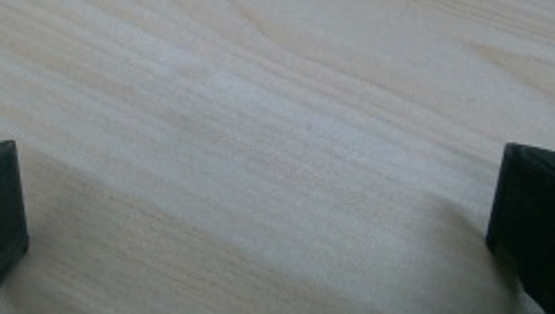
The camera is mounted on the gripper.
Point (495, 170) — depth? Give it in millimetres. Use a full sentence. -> The distance from the camera to point (495, 170) is 112 mm.
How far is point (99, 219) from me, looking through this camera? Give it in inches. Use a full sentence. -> The camera sees point (99, 219) at a depth of 3.8 in.
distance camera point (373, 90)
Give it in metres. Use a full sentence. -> Point (373, 90) has a depth from the camera of 0.117 m.
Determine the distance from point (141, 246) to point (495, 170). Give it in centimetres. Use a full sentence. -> Taking depth into account, point (141, 246) and point (495, 170) are 7.7 cm apart.
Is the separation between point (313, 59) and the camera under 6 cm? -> No.
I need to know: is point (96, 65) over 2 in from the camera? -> Yes.
